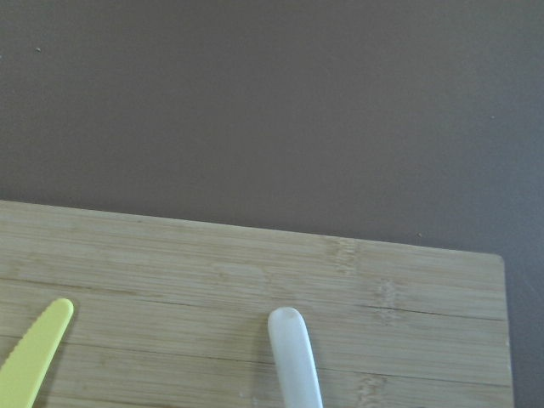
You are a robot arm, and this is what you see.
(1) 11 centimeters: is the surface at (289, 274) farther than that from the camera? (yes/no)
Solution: yes
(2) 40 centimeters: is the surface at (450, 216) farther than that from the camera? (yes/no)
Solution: no
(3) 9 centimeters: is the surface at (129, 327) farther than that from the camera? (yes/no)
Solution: yes
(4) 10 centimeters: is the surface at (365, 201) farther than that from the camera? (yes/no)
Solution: yes
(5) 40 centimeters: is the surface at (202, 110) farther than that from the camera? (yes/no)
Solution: no
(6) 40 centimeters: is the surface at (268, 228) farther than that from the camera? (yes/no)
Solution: no
